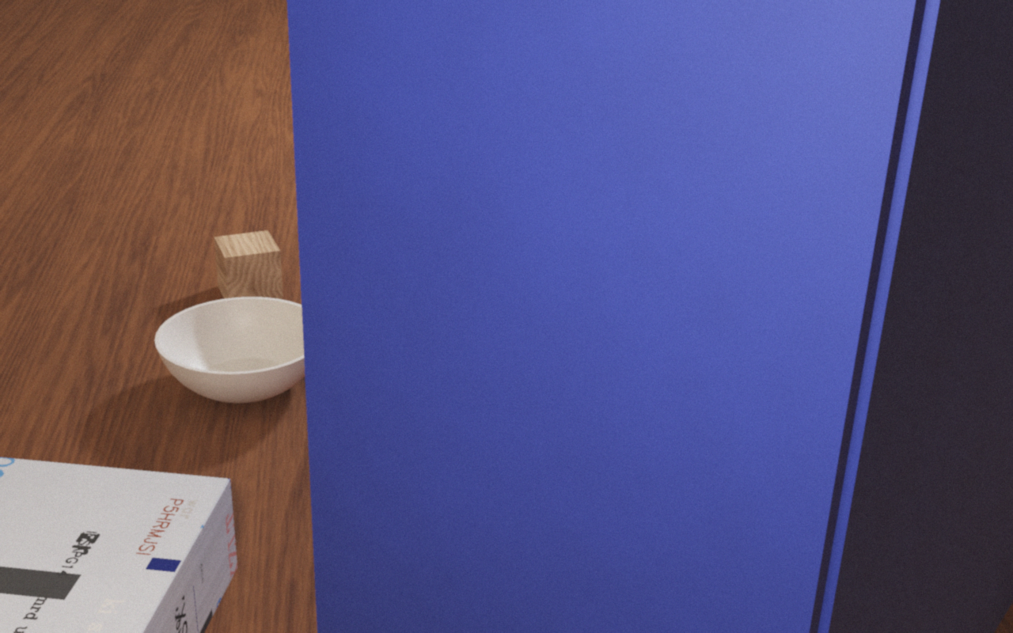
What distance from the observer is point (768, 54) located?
355 mm

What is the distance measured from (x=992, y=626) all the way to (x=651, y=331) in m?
0.397

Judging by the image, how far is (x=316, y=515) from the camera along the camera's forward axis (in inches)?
21.93

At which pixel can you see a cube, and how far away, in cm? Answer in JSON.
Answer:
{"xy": [248, 266], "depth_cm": 104.1}

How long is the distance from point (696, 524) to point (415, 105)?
0.171 m

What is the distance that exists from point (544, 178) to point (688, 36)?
73 millimetres

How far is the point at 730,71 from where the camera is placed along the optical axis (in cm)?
36.4

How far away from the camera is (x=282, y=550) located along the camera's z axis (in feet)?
2.500

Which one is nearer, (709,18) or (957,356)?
(709,18)

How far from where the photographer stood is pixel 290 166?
53.38 inches

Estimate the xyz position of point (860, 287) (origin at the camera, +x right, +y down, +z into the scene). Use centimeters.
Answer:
(10.0, -0.8, 36.3)

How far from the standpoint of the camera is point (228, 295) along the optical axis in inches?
41.14

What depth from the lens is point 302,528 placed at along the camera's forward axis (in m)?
0.782

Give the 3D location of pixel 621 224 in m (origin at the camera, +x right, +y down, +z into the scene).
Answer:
(0.036, -0.029, 0.405)

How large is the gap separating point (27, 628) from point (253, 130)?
0.931 meters

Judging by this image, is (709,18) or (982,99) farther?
(982,99)

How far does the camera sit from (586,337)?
43.0 centimetres

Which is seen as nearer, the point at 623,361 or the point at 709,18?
the point at 709,18
